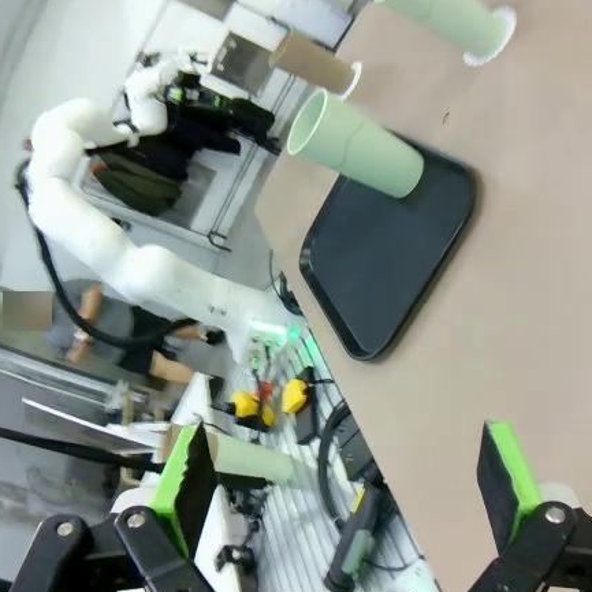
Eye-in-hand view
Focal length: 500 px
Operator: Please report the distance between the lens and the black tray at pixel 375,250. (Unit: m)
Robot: 0.646
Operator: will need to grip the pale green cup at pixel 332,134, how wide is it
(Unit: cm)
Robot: 7.3
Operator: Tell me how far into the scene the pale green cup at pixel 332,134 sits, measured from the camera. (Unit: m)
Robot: 0.537
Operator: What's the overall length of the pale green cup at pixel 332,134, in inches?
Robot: 6.8
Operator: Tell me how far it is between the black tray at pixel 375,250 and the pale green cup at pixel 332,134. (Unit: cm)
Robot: 17.3
